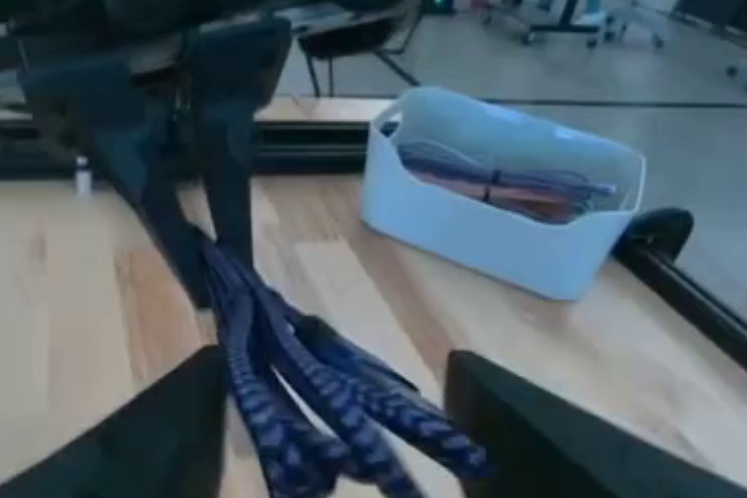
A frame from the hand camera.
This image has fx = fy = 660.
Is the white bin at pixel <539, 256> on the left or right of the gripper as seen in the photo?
Right.
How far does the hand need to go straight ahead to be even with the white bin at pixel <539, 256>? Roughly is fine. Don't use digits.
Three hundred forty-four millimetres.
